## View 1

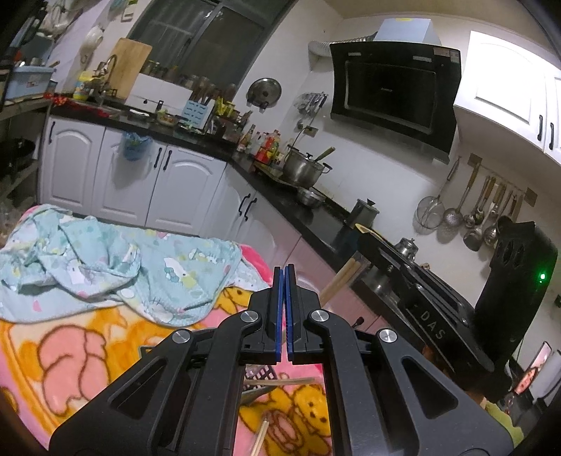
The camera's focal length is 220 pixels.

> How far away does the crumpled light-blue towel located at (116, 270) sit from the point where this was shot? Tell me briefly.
The depth is 31.7 cm.
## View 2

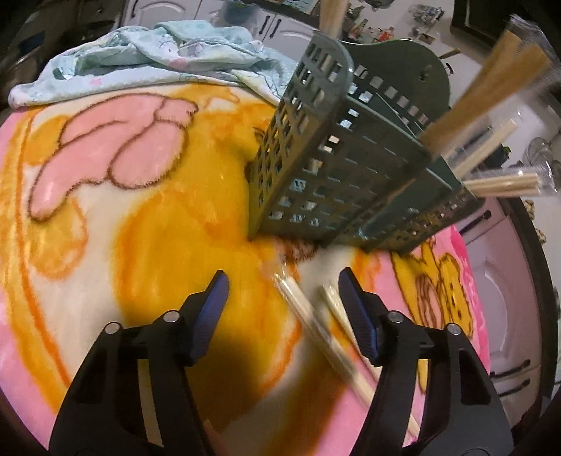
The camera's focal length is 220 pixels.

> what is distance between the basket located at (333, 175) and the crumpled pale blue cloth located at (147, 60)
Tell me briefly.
Somewhere around 29.6 cm.
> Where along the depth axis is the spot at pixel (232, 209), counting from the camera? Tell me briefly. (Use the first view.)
The camera is 118.6 cm from the spot at pixel (232, 209).
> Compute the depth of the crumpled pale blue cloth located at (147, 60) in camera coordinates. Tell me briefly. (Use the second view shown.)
Maybe 18.6 cm.
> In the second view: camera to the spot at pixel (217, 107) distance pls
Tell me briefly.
I'd estimate 20.3 cm.
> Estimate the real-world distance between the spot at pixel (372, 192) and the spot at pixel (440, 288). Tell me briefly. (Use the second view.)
The distance is about 21.2 cm.
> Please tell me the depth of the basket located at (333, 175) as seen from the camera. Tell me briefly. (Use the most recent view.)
Its depth is about 10.1 cm.
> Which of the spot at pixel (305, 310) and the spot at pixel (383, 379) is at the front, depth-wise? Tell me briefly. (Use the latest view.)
The spot at pixel (383, 379) is nearer the lens.
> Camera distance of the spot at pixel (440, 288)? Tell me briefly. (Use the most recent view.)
Close to 21.4 cm.
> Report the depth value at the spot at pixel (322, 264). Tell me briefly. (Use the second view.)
15.4 cm.
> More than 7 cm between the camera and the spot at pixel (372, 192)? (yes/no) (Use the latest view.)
yes
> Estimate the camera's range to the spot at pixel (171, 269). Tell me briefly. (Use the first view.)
Looks like 44.0 cm.
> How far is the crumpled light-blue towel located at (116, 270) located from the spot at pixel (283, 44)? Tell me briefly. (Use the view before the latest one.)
Somewhere around 210.8 cm.
